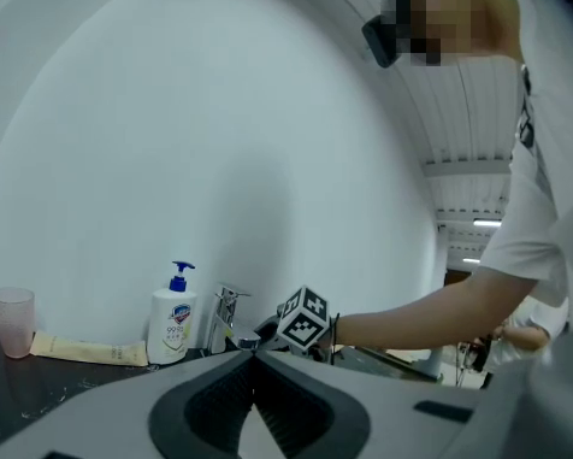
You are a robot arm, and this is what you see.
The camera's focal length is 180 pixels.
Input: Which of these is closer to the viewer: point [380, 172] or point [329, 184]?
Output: Point [329, 184], it seems.
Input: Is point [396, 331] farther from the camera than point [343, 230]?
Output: No.
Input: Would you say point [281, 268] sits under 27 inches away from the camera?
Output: Yes.
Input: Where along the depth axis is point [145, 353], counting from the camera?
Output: It's roughly 8.4 inches from the lens.
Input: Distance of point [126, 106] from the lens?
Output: It's 10.7 inches away.
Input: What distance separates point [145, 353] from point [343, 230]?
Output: roughly 30.3 inches
